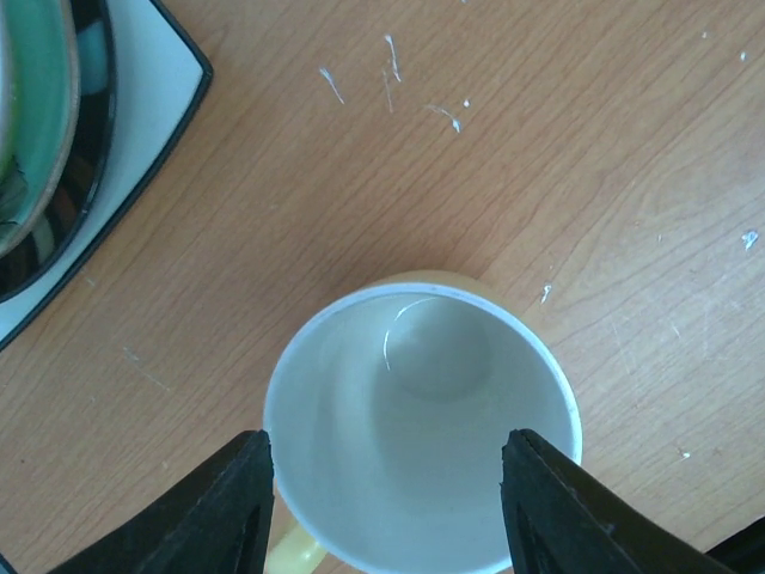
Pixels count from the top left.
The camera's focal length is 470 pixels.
Relative to the jaws, the side-to-side position of the mug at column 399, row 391 is 0.007 m to the right.
The pale mint-green bowl at column 41, row 26 is positioned to the gripper's left.
Along where the gripper points, the separation between its tips and the pale mint-green bowl at column 41, row 26 is 0.139 m.
The remaining forward travel before the fingers are even with the mug is 0.101 m.
